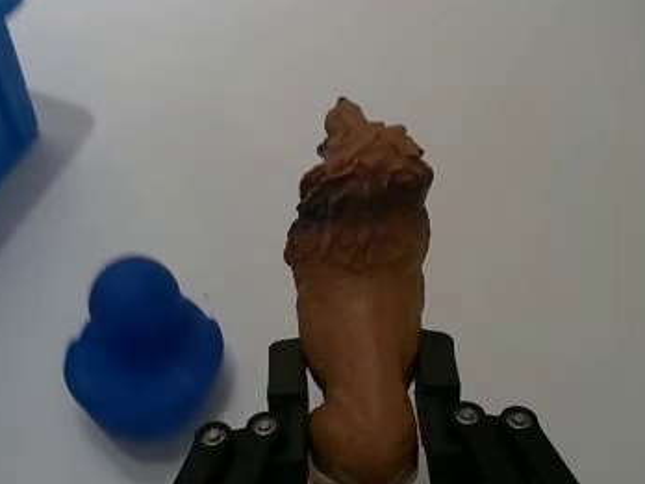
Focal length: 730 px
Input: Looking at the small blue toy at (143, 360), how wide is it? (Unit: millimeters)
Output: About 41 millimetres
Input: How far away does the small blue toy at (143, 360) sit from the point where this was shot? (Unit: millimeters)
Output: About 208 millimetres
